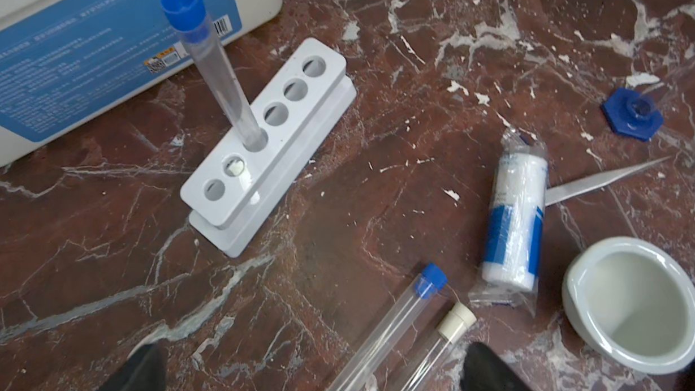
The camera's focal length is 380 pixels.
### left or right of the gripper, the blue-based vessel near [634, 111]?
right

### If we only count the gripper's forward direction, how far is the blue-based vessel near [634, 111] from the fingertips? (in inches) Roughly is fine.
8 inches

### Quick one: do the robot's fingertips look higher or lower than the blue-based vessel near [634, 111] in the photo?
lower

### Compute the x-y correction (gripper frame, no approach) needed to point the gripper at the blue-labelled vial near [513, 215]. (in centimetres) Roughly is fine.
13 centimetres to the right / 6 centimetres down

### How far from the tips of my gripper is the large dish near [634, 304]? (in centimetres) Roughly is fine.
26 centimetres

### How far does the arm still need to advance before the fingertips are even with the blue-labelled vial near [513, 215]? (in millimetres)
140 millimetres

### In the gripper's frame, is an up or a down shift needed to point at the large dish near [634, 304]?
down

